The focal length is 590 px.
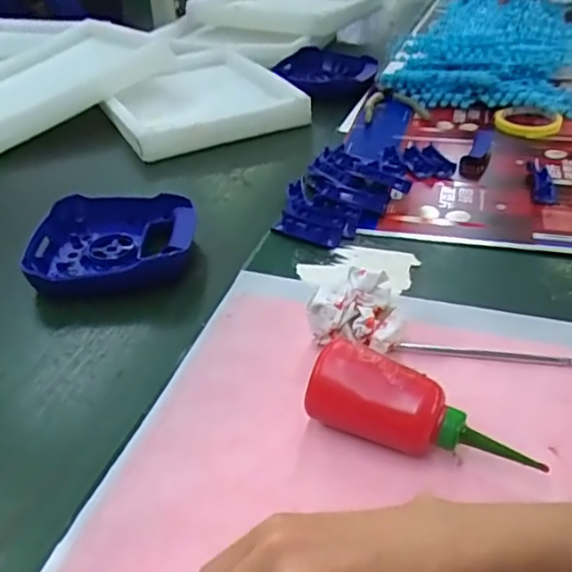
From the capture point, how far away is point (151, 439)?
0.47 m

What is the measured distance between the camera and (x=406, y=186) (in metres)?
0.75

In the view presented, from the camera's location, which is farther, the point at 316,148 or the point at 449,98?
the point at 316,148

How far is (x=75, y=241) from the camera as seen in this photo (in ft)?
2.34

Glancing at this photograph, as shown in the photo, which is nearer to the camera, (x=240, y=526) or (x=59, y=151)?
(x=240, y=526)

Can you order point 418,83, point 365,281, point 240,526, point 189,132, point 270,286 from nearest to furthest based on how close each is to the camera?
point 240,526 < point 365,281 < point 270,286 < point 189,132 < point 418,83

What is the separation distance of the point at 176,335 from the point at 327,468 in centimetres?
25.9

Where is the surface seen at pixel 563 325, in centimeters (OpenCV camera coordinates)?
(25.8, 3.7, 55.2)

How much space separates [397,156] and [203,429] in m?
0.49

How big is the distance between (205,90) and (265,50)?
14.2cm

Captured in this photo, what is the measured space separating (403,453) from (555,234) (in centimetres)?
35.8

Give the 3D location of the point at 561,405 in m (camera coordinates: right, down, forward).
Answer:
(0.221, 0.096, 0.476)

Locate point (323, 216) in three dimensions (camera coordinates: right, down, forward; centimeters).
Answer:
(4.5, -8.2, 70.2)

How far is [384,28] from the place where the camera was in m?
1.47

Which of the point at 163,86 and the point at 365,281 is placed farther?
the point at 163,86

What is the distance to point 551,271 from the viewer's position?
2.038ft

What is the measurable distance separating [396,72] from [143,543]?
34.57 inches

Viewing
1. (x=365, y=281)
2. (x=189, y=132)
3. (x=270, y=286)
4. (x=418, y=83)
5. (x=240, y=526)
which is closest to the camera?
(x=240, y=526)

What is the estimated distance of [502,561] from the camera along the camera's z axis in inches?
12.06

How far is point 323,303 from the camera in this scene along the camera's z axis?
51.6cm

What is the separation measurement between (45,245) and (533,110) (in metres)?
0.75

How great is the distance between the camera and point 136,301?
0.64m

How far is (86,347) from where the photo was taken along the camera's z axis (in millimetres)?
579
